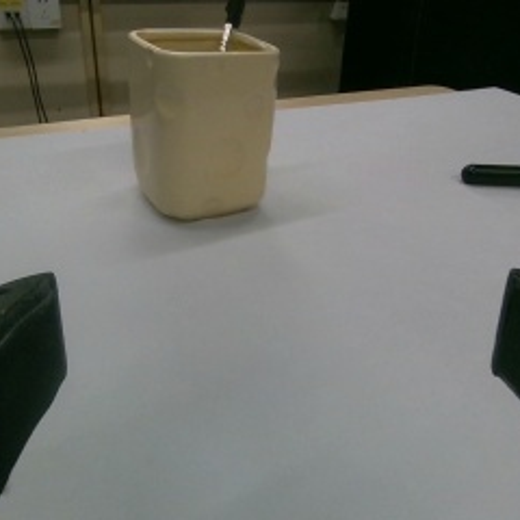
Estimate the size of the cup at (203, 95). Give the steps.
Actual size ≈ 13.4 cm
Endpoints: (203, 29), (203, 217)
Size in pixels = 217 − 29 = 188 px
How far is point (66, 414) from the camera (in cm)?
19.2
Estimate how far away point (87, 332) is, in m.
0.23
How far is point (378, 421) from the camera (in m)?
0.20
